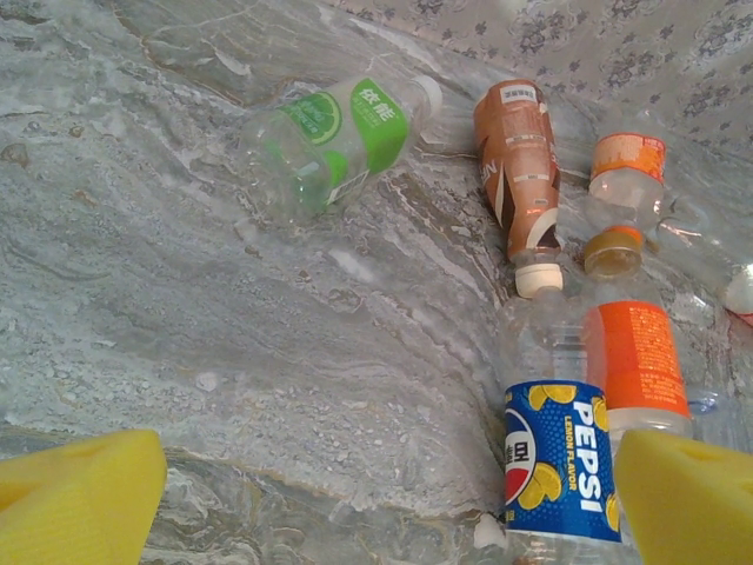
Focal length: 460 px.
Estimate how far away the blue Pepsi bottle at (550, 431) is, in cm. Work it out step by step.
Actual span ≈ 5.6 cm
Edge pixels: (504, 441), (606, 420)
Span in pixels = √((606 − 504)² + (441 − 420)²) = 104 px
Depth = focal length × actual span / span in pixels = 460 × 5.6 / 104 = 24.8 cm
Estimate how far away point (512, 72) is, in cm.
48.1
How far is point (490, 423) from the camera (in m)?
0.292
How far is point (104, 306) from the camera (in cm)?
23.8
